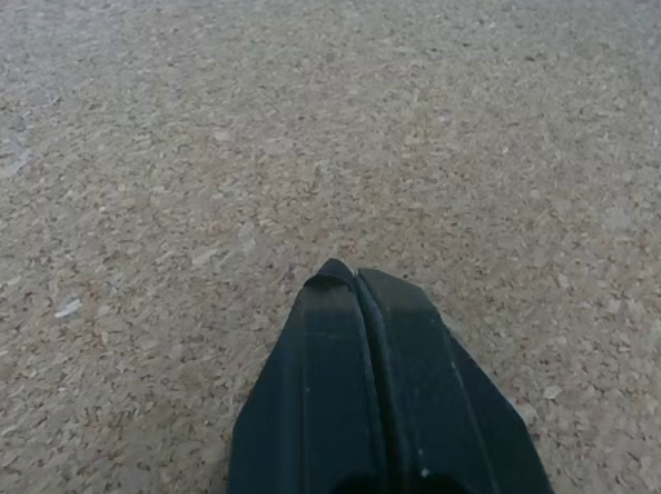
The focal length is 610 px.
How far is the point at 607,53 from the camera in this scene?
0.178 m

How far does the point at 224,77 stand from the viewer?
6.20 inches

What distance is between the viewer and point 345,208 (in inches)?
5.06

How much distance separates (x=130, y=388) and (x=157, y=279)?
0.90 inches

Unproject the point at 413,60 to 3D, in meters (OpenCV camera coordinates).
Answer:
(0.023, -0.053, 0.169)

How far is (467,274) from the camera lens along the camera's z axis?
119mm

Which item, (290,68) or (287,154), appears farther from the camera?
(290,68)

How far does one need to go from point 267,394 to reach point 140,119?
91 mm

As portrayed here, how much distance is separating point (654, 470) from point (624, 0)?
0.540 feet

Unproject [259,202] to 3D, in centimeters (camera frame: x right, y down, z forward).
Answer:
(-1.5, -1.0, 12.8)

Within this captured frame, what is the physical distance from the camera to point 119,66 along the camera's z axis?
158 mm

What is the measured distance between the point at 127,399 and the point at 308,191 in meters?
0.058

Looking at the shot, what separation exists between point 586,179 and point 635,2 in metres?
0.099

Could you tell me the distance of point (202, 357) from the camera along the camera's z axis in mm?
103

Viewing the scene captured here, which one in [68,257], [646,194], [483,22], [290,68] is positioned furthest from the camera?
[483,22]

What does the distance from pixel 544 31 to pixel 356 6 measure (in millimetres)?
58

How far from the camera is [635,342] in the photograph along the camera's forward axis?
11.1cm

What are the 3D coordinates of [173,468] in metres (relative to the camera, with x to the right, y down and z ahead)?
(-0.024, 0.034, 0.091)

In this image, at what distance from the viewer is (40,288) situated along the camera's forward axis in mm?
110

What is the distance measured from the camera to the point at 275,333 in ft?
0.353

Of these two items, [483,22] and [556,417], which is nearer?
[556,417]

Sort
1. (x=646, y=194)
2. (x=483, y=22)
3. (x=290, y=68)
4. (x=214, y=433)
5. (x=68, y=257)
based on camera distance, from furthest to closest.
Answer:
1. (x=483, y=22)
2. (x=290, y=68)
3. (x=646, y=194)
4. (x=68, y=257)
5. (x=214, y=433)
